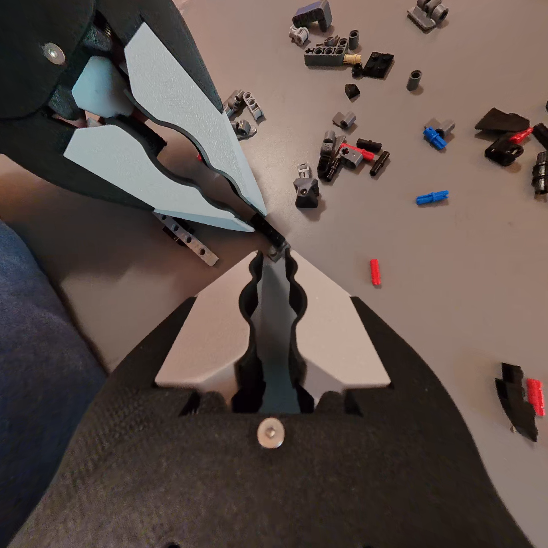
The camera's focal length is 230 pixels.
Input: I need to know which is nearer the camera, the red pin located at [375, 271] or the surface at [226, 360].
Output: The surface at [226, 360]
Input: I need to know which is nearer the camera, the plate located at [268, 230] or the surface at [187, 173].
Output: The plate located at [268, 230]
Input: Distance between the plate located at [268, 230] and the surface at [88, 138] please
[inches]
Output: ~4.0 in
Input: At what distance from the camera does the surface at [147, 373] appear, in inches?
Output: ~2.6 in
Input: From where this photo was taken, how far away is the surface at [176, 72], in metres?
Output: ~0.102 m
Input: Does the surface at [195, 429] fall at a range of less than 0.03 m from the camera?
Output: No
